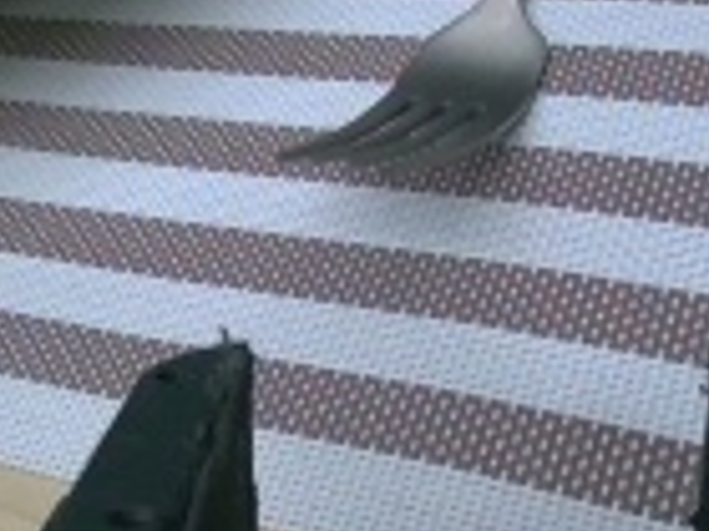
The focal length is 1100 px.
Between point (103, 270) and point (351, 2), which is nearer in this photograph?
point (103, 270)

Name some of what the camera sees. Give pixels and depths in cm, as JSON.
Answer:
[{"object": "fork", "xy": [468, 63], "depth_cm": 18.6}]

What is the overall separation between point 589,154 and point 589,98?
0.012 meters

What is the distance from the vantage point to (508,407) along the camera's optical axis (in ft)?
0.495

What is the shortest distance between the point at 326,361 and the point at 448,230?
0.028 m

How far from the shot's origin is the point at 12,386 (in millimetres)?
179

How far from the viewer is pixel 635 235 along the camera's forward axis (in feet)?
0.531

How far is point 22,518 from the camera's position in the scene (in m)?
0.163

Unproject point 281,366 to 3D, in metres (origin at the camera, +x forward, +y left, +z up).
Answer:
(0.166, 0.011, -0.016)

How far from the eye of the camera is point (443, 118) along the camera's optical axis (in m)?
0.178

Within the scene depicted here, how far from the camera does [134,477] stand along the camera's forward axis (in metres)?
0.077

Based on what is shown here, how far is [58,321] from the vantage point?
18.4 centimetres

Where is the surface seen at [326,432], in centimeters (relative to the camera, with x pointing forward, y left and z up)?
(15.7, 0.4, -2.4)

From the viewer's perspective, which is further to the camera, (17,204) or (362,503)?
(17,204)

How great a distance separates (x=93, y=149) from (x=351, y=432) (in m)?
0.083

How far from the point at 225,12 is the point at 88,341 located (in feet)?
0.248

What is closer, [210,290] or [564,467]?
[564,467]

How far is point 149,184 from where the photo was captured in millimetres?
197
